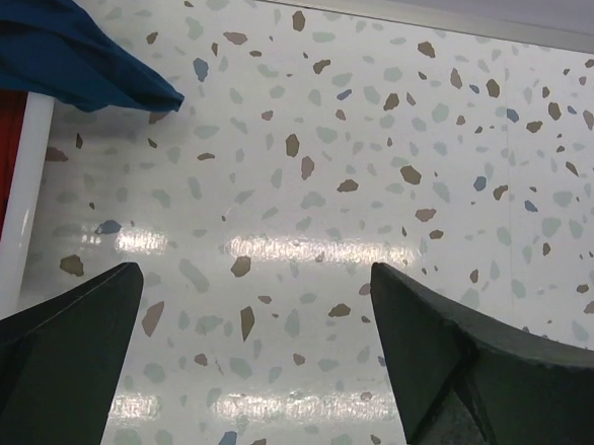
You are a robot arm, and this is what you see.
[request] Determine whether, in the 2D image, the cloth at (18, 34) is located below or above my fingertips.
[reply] above
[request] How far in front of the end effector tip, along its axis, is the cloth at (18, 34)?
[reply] 12.3 centimeters
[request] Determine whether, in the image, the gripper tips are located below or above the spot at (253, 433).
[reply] above
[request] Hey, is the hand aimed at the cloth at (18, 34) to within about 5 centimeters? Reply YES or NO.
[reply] NO
